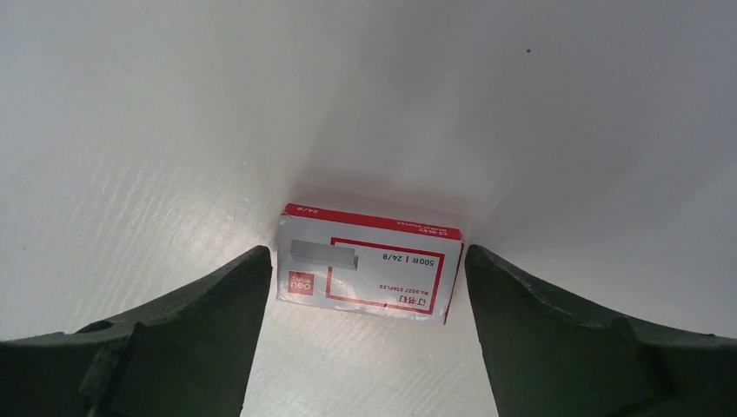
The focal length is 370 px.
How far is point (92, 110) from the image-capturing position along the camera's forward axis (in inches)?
5.68

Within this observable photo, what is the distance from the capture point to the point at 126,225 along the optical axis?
0.16 meters

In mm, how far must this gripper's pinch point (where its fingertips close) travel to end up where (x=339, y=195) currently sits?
25

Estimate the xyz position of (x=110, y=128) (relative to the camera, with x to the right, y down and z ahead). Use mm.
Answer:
(-103, -32, 146)

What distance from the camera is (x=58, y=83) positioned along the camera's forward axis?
0.466 ft

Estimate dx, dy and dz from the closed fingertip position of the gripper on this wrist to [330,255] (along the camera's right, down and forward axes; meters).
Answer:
(-0.014, 0.001, -0.005)

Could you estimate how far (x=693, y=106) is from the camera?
129 millimetres

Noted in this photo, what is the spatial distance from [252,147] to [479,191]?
89 mm

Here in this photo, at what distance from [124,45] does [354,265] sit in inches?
4.64

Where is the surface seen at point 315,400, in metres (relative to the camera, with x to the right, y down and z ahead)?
(-0.028, 0.094, 0.182)

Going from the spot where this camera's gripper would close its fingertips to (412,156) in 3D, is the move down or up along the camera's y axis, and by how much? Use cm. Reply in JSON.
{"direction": "up", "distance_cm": 3.7}

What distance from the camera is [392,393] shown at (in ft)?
0.58

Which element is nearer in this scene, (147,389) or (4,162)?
(147,389)

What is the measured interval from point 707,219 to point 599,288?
46 mm

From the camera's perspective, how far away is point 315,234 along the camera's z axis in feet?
0.47

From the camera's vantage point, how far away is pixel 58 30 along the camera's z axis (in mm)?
136

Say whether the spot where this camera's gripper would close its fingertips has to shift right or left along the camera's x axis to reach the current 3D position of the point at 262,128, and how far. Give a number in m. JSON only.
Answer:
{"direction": "left", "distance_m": 0.040}

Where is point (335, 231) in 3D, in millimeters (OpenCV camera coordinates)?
(-14, 9, 142)

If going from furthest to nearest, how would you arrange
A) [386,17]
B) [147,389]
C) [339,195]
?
[339,195], [386,17], [147,389]

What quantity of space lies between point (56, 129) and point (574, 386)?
7.63 inches

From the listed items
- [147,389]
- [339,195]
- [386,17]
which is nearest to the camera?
[147,389]

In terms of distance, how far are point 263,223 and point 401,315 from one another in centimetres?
6.8

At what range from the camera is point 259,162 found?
0.479ft

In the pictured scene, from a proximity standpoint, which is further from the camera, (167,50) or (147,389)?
(167,50)

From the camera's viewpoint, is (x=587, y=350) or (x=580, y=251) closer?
(x=587, y=350)

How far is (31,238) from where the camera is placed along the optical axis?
0.16m
